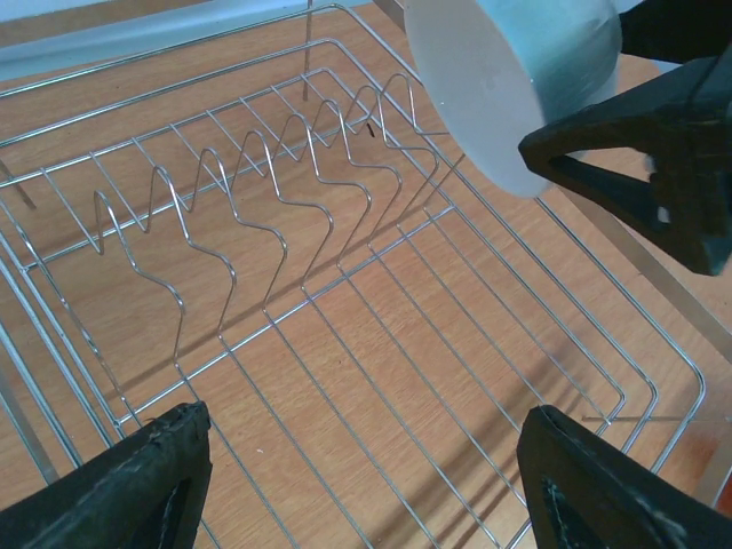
Find the white bowl @ column 507, row 68 in the image. Is the dish rack @ column 288, row 256 to the right or left of it?
left
From the camera's point of view, does the dish rack @ column 288, row 256 need to move closer or farther to get to the white bowl @ column 507, row 68?
closer
In the camera image, is the white bowl @ column 507, row 68 up or down from the dish rack @ column 288, row 256?
up
